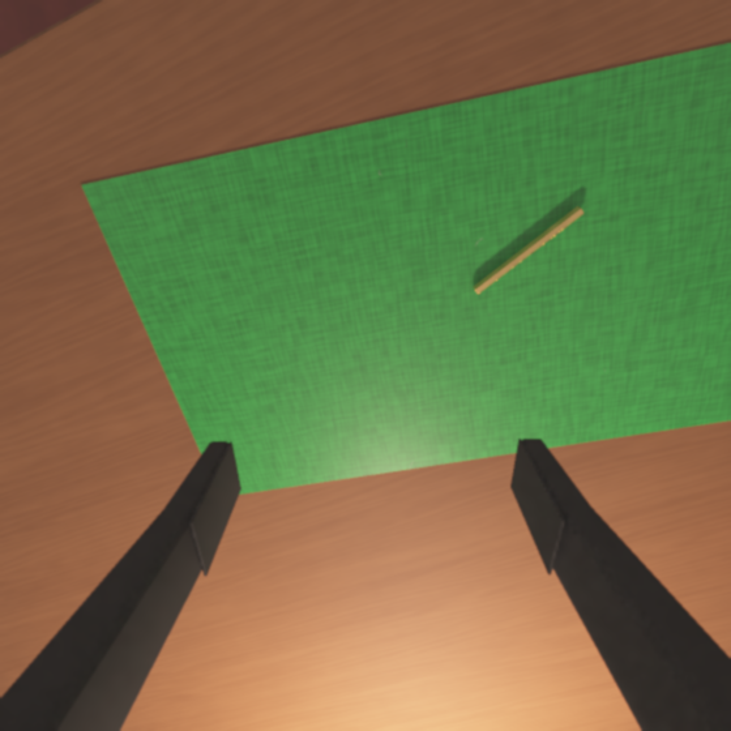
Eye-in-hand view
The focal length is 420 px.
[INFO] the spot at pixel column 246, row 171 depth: 21.0 cm
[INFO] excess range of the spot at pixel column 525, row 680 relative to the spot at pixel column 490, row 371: 14.6 cm
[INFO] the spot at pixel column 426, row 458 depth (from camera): 28.8 cm
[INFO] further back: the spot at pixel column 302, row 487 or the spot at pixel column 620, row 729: the spot at pixel column 620, row 729
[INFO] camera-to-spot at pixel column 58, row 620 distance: 36.4 cm
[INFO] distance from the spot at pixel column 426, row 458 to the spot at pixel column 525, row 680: 29.2 cm
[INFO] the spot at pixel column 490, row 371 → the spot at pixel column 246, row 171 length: 17.8 cm
